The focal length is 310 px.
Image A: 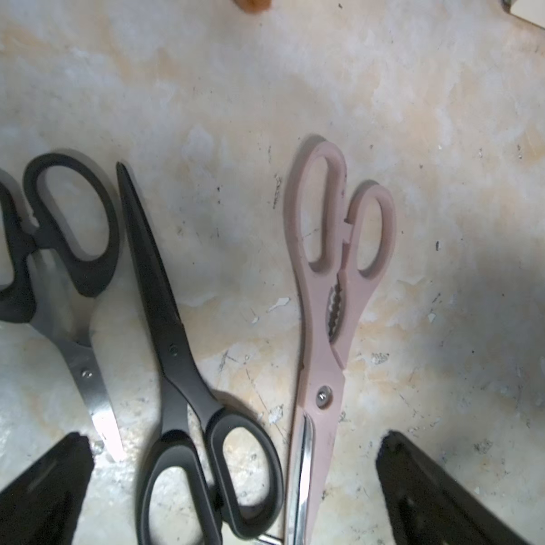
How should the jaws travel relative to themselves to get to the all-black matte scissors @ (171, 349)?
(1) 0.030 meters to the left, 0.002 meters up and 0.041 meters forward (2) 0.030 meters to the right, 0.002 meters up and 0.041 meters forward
1
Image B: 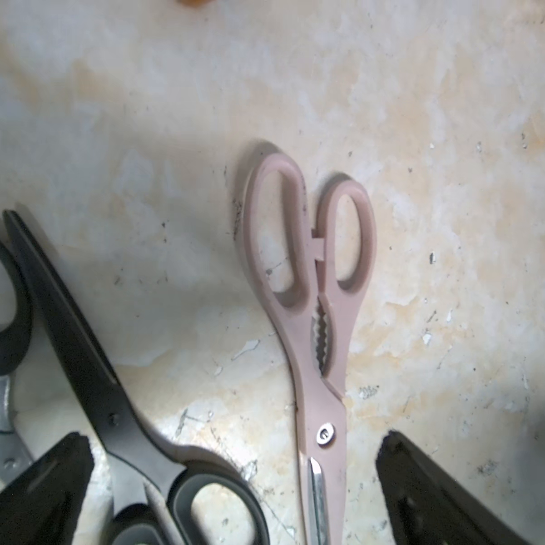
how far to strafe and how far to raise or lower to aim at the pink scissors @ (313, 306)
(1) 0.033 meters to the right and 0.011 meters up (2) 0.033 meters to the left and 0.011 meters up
1
